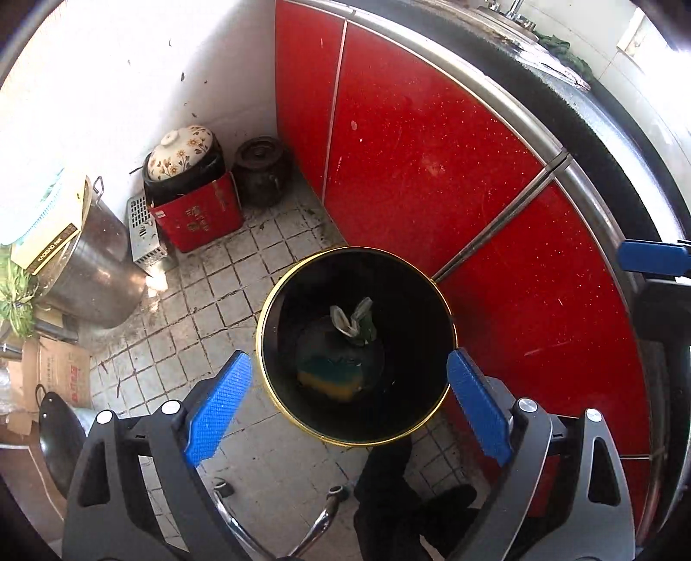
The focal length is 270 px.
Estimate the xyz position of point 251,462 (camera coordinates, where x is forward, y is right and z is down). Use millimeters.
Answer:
(613, -282, 539)

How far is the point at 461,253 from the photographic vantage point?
0.360 meters

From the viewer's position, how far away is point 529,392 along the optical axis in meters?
0.316

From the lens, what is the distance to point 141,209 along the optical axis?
70.1 centimetres

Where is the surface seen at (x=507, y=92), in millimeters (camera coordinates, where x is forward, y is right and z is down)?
(163, 147, -171)

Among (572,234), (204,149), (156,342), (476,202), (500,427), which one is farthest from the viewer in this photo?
(156,342)

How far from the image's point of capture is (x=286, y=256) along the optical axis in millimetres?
875

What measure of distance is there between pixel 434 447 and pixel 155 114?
135.4 centimetres

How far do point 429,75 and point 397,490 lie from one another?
0.823m

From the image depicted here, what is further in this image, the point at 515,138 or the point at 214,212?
the point at 214,212

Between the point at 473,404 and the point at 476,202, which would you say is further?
the point at 476,202

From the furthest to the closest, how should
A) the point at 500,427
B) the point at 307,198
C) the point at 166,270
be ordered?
the point at 307,198 > the point at 166,270 > the point at 500,427

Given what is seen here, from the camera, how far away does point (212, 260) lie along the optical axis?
32.87 inches

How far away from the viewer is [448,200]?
1.101ft

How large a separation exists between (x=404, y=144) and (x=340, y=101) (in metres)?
0.195

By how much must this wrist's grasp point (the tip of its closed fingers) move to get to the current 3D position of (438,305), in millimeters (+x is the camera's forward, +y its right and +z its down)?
(205, 121, -1)

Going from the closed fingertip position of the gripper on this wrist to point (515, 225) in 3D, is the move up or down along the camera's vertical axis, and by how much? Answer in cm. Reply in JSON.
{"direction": "up", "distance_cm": 9.6}

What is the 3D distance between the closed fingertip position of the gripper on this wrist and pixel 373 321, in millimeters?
389

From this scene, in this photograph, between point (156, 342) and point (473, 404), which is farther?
point (156, 342)

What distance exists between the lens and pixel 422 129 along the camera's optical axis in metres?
0.306

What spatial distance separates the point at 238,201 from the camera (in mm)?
816

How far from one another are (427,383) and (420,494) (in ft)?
2.051

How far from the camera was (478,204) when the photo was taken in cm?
29.0

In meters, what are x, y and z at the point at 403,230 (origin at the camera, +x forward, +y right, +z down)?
(0.475, 0.104, -0.091)

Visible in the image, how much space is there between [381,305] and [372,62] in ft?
1.337

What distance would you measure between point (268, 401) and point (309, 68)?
878mm

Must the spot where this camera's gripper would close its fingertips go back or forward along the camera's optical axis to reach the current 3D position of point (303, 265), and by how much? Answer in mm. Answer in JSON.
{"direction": "forward", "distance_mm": 186}
